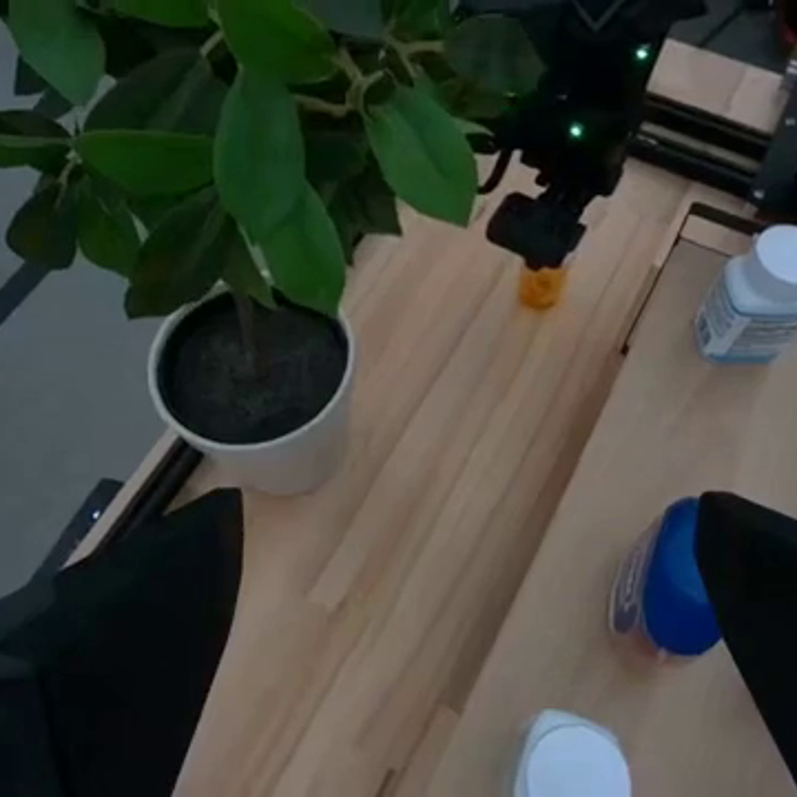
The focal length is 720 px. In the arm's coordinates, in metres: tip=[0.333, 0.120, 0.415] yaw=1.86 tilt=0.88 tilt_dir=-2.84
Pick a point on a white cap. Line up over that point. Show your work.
White cap: pixel (791, 255)
Going straight down, the gripper lands at: (450, 733)
Error right in the image ~ 0.182 m
Error up in the image ~ 0.218 m
Image right, in the arm's axes = (cos(yaw), sin(yaw)) = (cos(1.86), sin(1.86)) = (-0.285, 0.958)
Image up, in the arm's axes = (-sin(yaw), cos(yaw)) = (-0.958, -0.285)
Move = error right * image right + error up * image up = 0.182 * (-0.285, 0.958) + 0.218 * (-0.958, -0.285) = (-0.261, 0.112) m
Target = tip + move = (0.333, 0.120) + (-0.261, 0.112) = (0.072, 0.232) m
Length of the move = sqrt((-0.261)**2 + 0.112**2) = 0.284 m
Already lined up (within 0.02 m)? 0.284 >= 0.02, so no
